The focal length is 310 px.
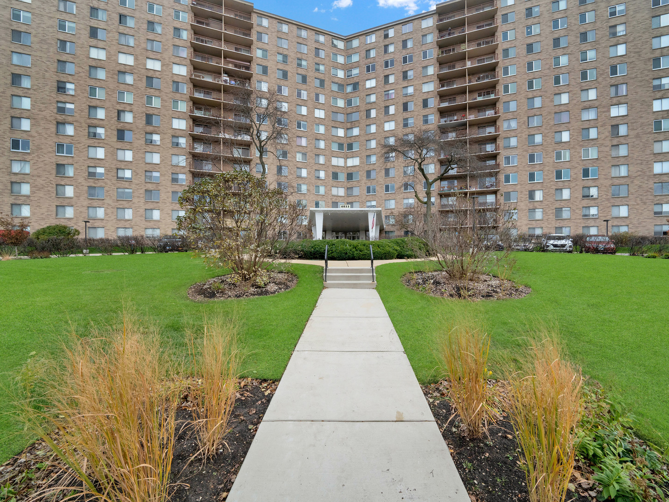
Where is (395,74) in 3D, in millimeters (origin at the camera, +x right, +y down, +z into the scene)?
(9295, -26782, 46001)

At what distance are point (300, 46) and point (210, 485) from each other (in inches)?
2202

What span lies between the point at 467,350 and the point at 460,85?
47029mm

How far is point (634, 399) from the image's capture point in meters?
3.35

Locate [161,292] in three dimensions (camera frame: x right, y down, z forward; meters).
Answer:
(-4.86, 1.17, 8.81)

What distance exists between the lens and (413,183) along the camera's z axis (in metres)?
41.8

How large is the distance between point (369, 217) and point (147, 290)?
68.5 feet

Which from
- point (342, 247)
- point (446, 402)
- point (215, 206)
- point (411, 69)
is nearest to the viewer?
point (446, 402)

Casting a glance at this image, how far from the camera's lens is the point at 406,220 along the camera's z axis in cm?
1563

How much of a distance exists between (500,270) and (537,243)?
55.2ft

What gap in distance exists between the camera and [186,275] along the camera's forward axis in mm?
10943

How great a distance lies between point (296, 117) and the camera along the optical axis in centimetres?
4601

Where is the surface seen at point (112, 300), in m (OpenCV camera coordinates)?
(-5.32, 1.19, 7.57)

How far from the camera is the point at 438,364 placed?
4263 mm

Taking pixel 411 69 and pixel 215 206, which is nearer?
pixel 215 206

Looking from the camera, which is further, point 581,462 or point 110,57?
point 110,57

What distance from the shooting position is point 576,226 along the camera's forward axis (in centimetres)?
3527

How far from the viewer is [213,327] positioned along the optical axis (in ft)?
13.0

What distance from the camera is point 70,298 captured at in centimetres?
755

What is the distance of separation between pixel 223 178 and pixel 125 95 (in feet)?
127

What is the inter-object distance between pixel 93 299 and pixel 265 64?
46.7m

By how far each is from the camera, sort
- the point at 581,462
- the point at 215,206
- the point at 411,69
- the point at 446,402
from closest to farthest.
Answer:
the point at 581,462, the point at 446,402, the point at 215,206, the point at 411,69

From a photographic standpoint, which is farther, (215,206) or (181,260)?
(181,260)
